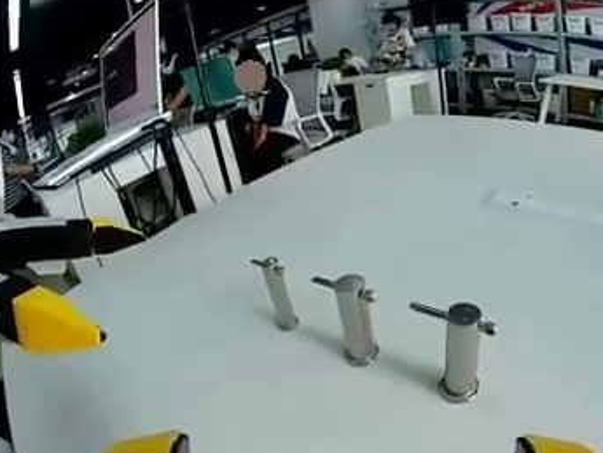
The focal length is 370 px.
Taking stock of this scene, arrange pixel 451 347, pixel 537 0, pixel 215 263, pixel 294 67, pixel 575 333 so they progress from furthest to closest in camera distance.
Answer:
pixel 294 67 → pixel 537 0 → pixel 215 263 → pixel 575 333 → pixel 451 347

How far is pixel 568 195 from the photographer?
415 mm

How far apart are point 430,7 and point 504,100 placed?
166.6cm

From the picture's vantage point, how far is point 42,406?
0.26m

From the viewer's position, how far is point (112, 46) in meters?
0.74

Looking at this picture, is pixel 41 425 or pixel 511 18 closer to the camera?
pixel 41 425

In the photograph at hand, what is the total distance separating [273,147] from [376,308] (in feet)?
7.68

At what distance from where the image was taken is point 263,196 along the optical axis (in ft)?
2.05

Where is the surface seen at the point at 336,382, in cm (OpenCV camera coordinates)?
(2.3, 10.4, 23.3)

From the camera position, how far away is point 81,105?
4.15 m

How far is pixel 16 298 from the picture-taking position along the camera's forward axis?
13.3 cm

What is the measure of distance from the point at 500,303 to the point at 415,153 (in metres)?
0.48

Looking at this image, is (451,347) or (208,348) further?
(208,348)

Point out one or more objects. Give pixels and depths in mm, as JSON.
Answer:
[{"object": "monitor", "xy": [133, 65], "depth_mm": 670}]

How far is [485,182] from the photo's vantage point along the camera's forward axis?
50.0cm

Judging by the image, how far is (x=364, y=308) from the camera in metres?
0.23

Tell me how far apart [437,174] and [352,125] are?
336.7 centimetres

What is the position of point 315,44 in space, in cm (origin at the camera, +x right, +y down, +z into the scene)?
(18.1, -310.0, 575.9)
